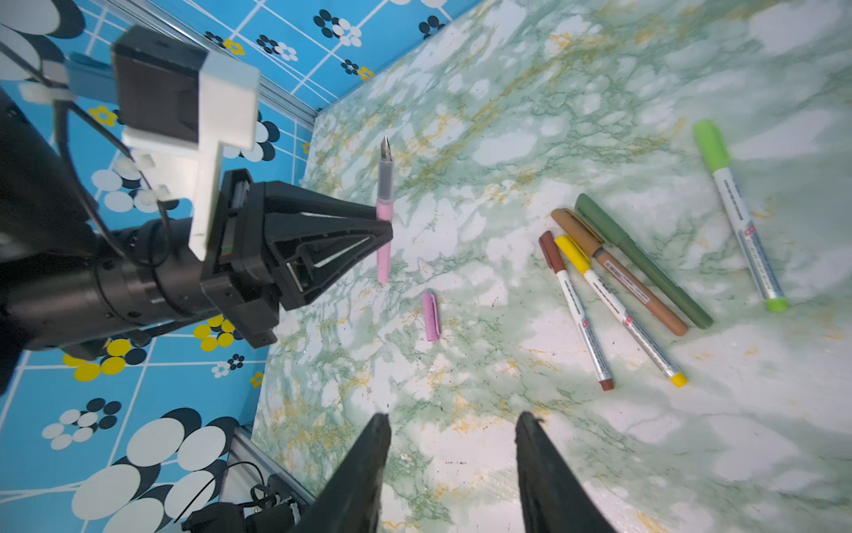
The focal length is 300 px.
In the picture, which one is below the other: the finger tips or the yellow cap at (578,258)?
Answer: the finger tips
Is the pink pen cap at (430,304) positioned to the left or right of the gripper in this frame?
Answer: left
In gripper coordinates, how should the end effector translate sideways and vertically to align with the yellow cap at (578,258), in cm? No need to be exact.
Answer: 12 cm right, 3 cm down
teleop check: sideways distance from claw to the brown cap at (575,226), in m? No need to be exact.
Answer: 0.12 m right
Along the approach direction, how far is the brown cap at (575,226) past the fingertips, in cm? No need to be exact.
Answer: 20 cm
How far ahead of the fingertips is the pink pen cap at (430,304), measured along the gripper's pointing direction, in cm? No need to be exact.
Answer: 25 cm
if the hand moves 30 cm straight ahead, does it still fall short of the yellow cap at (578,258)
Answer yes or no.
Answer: no
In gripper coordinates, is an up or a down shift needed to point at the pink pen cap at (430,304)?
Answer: down
